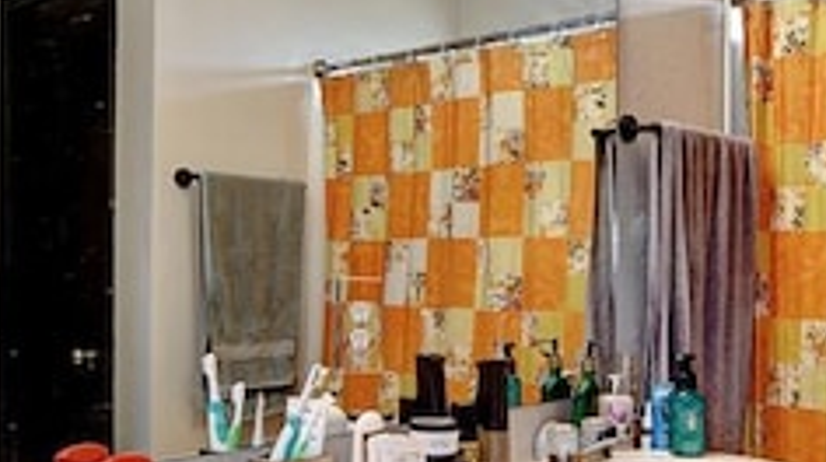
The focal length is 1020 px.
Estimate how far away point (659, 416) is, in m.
1.886
